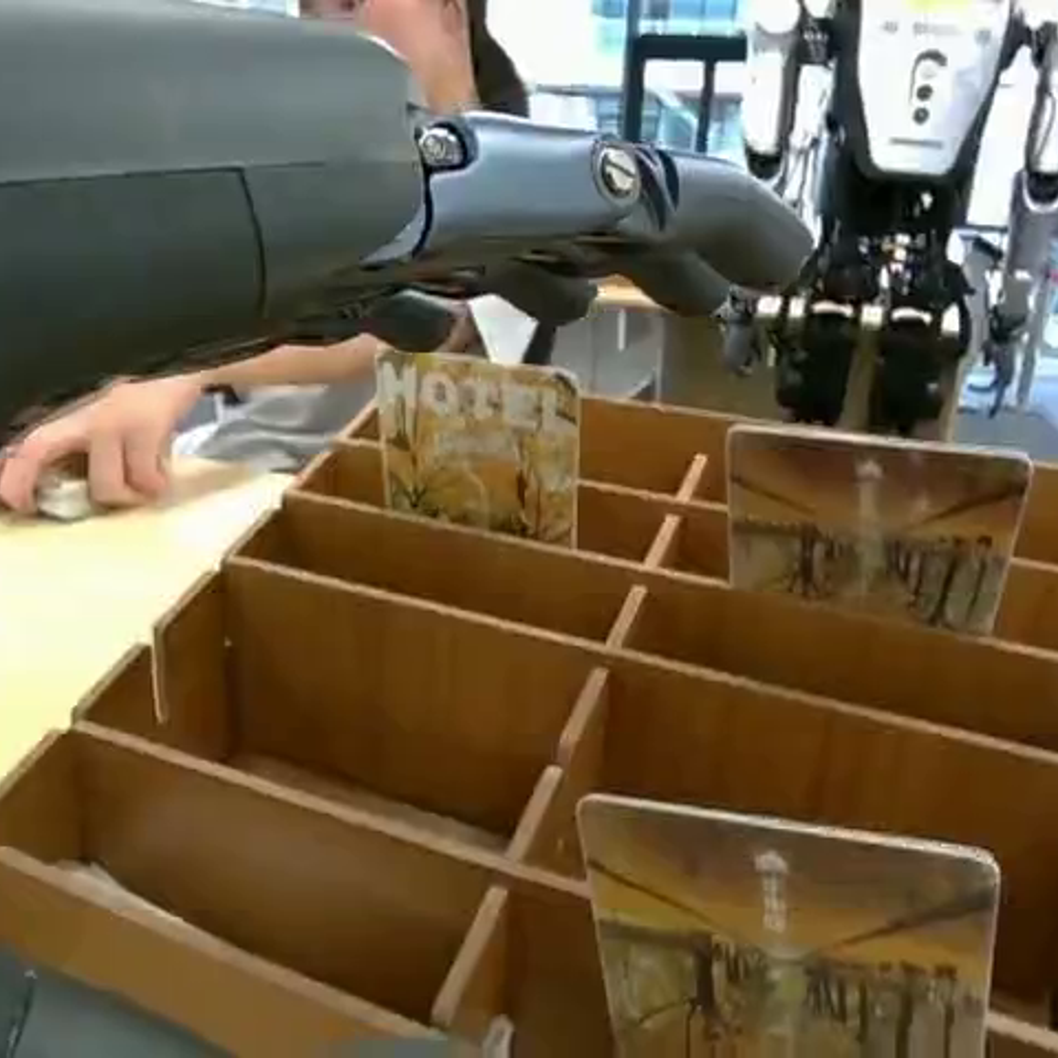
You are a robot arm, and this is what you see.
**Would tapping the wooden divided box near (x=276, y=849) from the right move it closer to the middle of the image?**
no

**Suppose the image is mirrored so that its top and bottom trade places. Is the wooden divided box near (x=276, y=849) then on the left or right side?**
left

